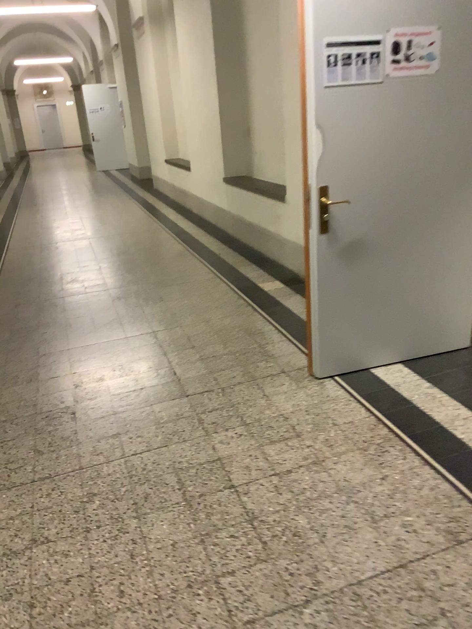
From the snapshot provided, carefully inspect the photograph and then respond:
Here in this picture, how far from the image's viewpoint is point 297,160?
445 centimetres

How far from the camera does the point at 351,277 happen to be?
2.77 metres

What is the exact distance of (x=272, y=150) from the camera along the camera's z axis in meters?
4.86

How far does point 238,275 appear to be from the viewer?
479cm

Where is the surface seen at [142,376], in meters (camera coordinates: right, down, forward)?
(-0.55, 0.41, 3.11)

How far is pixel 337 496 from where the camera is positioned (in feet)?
6.76

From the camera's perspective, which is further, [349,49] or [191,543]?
[349,49]

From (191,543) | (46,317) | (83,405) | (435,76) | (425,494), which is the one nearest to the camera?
(191,543)

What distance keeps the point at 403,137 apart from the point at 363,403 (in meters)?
1.34

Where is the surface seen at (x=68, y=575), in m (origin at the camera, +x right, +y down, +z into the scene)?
(-0.57, 0.92, 1.80)

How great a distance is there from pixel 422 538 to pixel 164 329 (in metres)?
2.34

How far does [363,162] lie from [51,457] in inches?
81.2

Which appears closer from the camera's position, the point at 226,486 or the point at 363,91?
the point at 226,486

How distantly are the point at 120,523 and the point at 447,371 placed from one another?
191 centimetres

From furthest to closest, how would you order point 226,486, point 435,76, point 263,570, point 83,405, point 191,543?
point 83,405 → point 435,76 → point 226,486 → point 191,543 → point 263,570

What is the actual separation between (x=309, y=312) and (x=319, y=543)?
1234mm

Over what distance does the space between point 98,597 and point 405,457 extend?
133cm

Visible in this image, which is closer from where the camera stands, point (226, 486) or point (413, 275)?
point (226, 486)

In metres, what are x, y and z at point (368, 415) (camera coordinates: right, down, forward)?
(0.66, 0.53, 2.56)

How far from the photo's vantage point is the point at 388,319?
2.92 m

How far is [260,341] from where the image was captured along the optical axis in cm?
343

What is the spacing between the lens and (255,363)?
3146mm

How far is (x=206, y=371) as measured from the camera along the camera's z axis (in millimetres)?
3111
